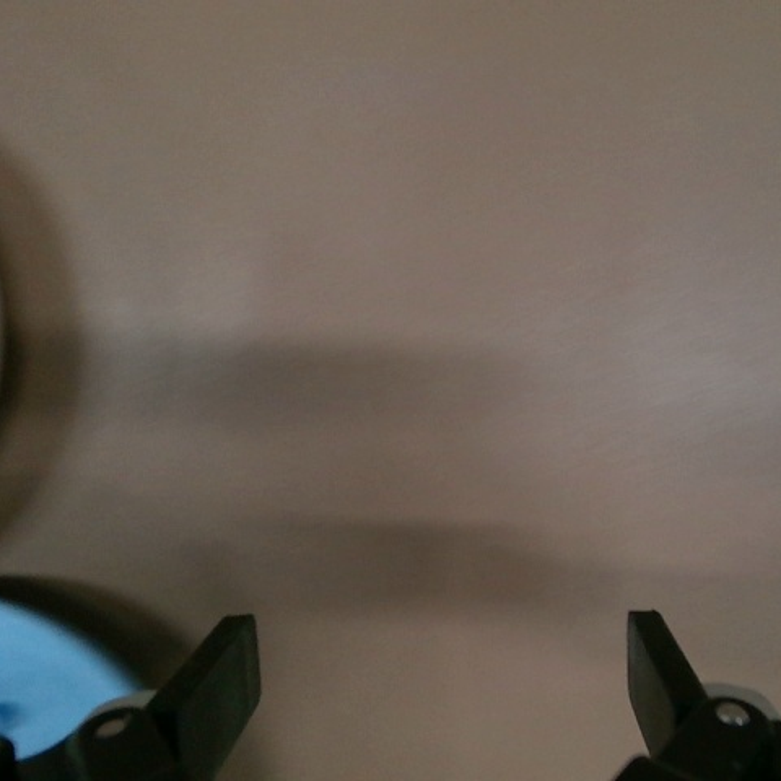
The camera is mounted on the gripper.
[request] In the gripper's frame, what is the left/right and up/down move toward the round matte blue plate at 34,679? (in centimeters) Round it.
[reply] Left by 16 cm; down by 6 cm.
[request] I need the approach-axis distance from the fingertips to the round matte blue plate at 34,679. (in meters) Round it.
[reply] Around 0.07 m.
